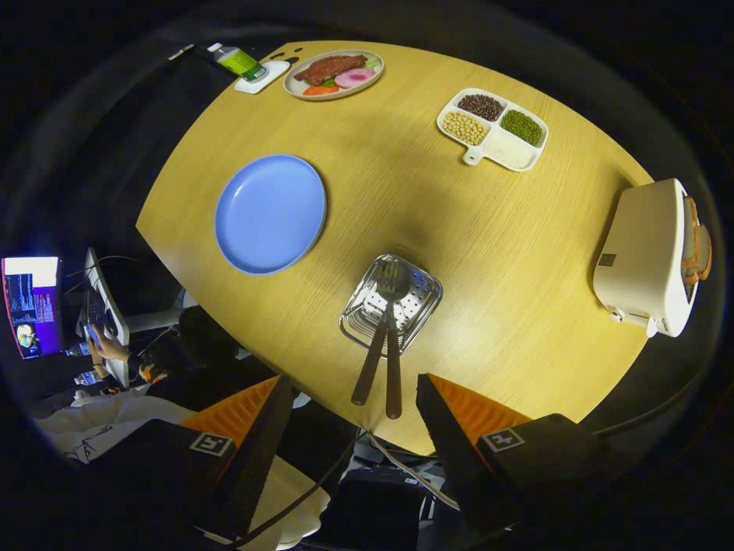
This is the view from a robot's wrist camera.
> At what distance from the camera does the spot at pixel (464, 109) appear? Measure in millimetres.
~290 mm
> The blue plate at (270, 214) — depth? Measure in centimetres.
~37.2 cm
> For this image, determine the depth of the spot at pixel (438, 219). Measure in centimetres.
~32.5 cm
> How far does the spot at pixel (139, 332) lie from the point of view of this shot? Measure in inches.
~38.1 in
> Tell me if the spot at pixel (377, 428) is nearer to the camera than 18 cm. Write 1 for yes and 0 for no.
0
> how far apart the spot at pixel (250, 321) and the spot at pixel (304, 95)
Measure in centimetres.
~47.1 cm
